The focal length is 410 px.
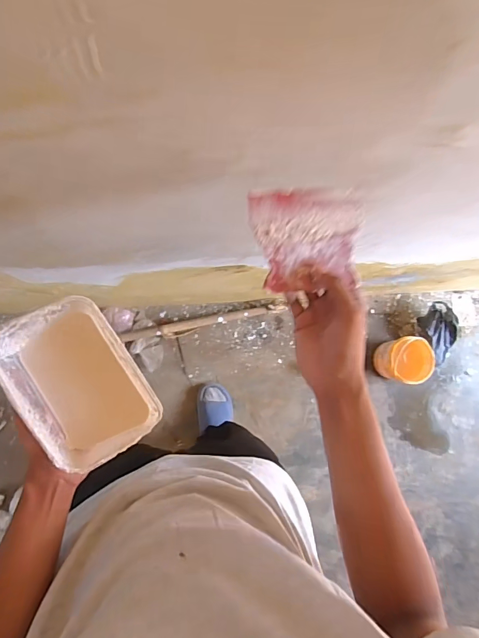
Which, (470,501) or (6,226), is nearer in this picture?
(6,226)

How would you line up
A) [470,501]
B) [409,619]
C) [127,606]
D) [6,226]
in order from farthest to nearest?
[470,501]
[6,226]
[409,619]
[127,606]

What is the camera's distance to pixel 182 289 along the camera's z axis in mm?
1418

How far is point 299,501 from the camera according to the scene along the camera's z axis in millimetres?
537

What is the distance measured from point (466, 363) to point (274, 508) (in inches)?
51.44

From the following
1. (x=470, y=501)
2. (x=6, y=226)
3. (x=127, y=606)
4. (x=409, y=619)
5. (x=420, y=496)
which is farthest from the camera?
(x=470, y=501)

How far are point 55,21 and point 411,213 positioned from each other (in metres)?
1.387

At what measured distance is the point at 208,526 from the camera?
0.396 m

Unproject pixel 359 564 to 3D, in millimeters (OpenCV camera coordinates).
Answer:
(118, 241, 404)

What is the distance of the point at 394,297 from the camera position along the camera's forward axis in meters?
1.496

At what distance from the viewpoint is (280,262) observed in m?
0.412

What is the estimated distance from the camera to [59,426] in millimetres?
447

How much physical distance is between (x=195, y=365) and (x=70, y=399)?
0.476 meters

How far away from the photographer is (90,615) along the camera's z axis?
0.331 metres

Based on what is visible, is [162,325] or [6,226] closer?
[6,226]

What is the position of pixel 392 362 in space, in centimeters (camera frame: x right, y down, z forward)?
(50.5, 14.2, 135.7)

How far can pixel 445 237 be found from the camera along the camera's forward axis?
1.403 meters

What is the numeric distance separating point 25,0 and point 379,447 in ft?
1.436

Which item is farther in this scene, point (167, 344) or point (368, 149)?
point (167, 344)

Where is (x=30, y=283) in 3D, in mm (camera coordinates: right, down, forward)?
(-474, -81, 936)

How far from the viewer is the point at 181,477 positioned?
0.476 meters

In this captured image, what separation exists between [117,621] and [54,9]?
41.1 centimetres

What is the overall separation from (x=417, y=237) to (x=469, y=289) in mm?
292
